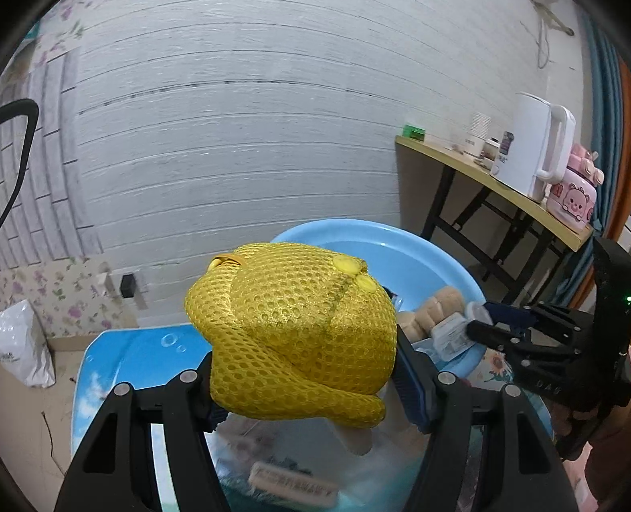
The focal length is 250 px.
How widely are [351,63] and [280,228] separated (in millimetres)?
493

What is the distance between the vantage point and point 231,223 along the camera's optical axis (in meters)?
0.627

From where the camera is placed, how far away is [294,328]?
0.075 meters

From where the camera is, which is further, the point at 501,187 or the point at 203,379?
the point at 501,187

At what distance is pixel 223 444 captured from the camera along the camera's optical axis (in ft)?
0.531

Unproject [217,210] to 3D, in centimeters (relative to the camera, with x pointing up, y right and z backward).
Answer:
(11.9, -25.1, -59.1)

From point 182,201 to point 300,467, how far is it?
1.951ft

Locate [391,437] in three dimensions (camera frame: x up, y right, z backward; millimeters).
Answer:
(-175, 74, -182)

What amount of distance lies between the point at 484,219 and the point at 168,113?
127.7 centimetres

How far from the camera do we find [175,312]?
28.23 inches

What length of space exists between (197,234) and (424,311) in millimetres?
580

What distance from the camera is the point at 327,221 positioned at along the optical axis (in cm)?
32.3

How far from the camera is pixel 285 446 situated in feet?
0.562

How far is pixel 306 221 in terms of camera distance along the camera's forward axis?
0.703 m

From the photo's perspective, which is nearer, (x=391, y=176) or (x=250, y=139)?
(x=250, y=139)

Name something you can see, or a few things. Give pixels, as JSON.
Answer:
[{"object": "pink cartoon container", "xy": [571, 200]}, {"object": "white kettle", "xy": [534, 144]}, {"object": "white plastic bag", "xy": [18, 344]}]

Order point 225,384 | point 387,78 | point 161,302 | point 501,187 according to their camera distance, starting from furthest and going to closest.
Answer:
point 161,302 → point 387,78 → point 501,187 → point 225,384

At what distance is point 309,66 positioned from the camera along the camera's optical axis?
1.470 feet
